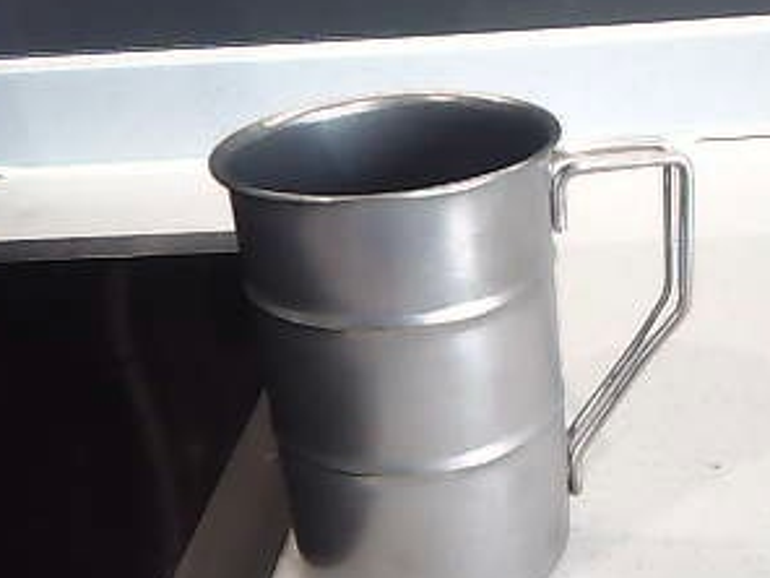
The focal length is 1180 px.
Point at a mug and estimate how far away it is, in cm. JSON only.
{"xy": [399, 217], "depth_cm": 22.4}
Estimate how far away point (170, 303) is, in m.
0.477
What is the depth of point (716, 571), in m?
0.285
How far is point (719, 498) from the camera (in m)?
0.311
